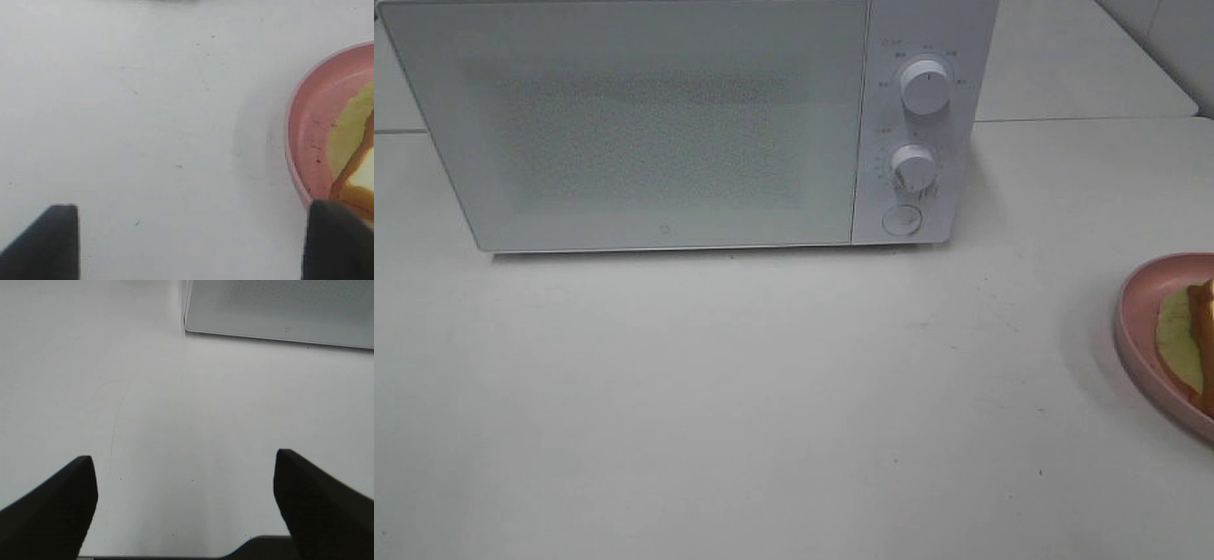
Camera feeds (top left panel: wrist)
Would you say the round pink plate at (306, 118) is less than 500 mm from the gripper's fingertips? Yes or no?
yes
